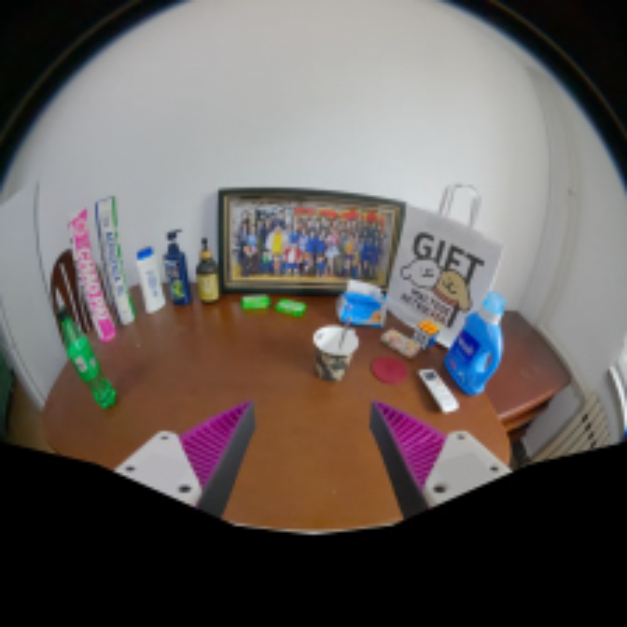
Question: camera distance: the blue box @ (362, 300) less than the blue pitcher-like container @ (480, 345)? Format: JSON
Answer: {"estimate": false}

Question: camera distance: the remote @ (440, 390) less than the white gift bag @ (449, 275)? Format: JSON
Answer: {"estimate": true}

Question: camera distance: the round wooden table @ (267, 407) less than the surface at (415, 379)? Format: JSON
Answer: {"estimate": true}

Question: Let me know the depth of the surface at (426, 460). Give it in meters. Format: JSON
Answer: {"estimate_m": 0.08}

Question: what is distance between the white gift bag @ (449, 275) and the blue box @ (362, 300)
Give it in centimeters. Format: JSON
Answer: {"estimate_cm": 26}

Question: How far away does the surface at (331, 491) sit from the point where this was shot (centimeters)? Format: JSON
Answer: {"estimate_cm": 32}

